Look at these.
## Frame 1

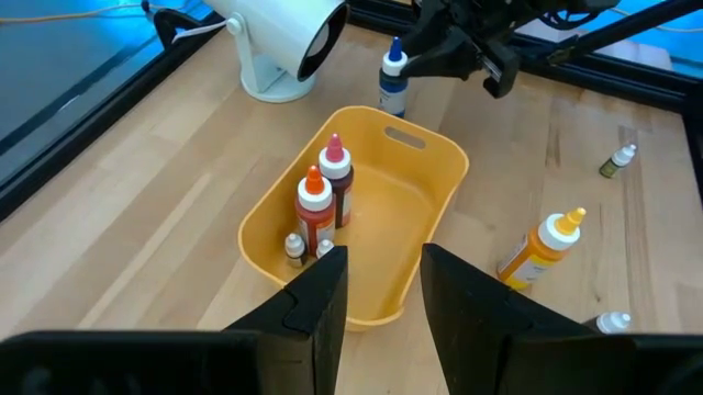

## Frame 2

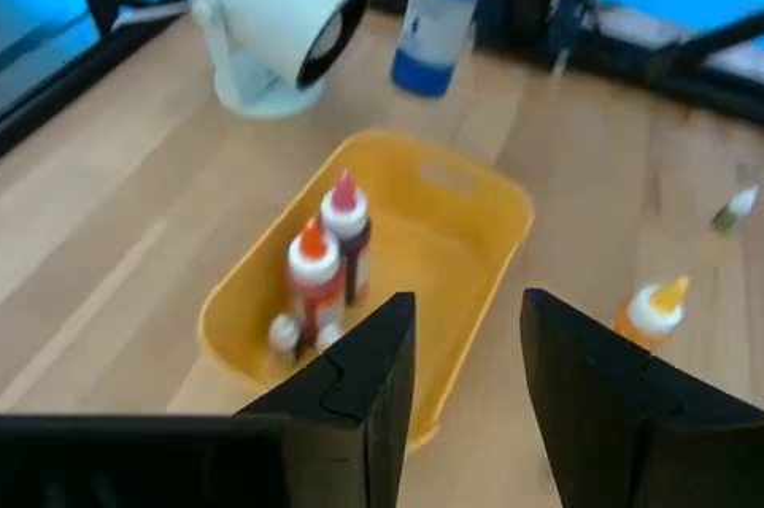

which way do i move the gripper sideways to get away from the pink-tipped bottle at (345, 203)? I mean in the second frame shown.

right

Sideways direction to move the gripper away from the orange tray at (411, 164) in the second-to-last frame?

left

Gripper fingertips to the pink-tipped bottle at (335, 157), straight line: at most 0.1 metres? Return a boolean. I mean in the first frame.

false

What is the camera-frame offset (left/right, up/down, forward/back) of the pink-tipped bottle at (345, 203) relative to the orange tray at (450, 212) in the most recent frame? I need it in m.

0.066 left; 0.002 up; 0.102 back

